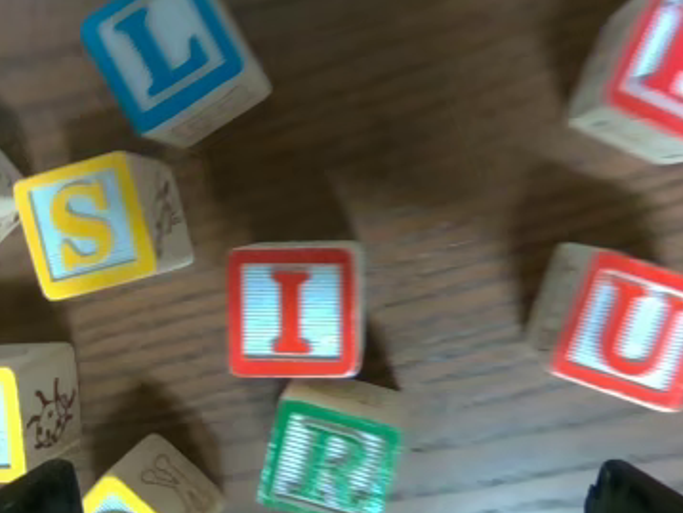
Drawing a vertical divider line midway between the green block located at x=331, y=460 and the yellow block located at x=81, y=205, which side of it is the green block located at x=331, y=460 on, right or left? right
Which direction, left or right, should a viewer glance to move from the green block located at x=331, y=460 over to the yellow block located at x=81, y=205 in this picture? left
